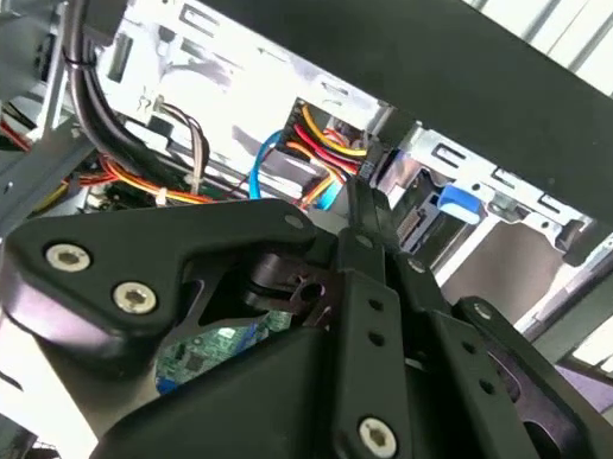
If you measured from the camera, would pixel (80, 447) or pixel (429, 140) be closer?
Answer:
Pixel (80, 447).
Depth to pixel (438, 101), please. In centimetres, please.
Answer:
~14.6 centimeters.
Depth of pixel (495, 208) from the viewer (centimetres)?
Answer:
~18.6 centimeters.
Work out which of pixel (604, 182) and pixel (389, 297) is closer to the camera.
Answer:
Pixel (389, 297).
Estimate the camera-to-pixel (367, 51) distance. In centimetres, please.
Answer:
~13.9 centimeters.
